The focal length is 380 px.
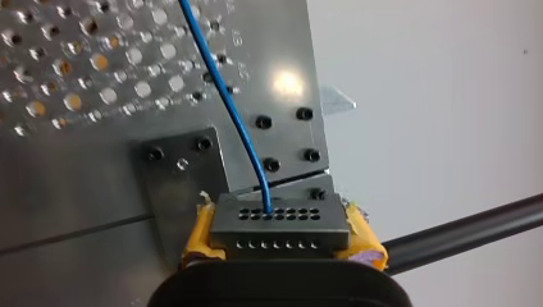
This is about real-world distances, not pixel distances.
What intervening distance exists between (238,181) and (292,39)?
0.100 m

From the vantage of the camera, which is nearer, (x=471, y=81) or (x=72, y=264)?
(x=72, y=264)

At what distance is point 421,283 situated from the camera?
0.352m

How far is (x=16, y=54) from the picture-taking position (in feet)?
0.699

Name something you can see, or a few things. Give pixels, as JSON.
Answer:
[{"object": "cable", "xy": [229, 104]}, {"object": "connector", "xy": [279, 220]}]

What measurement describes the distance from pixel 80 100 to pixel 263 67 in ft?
0.367

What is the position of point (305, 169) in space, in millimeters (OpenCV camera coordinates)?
(23, 4, 271)

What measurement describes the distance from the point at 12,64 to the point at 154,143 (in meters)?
0.086

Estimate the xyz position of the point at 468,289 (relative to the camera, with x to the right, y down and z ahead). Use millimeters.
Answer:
(185, 119, 367)

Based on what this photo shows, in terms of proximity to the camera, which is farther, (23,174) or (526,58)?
(526,58)

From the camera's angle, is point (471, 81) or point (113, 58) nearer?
point (113, 58)

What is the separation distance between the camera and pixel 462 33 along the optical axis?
0.320 meters

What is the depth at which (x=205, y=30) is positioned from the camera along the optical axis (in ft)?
0.776

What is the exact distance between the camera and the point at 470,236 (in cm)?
35.8

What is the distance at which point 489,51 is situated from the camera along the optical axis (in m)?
0.331

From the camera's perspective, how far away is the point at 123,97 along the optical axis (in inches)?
9.12

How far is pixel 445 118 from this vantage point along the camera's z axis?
1.097 ft

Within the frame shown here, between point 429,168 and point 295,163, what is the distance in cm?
14.5
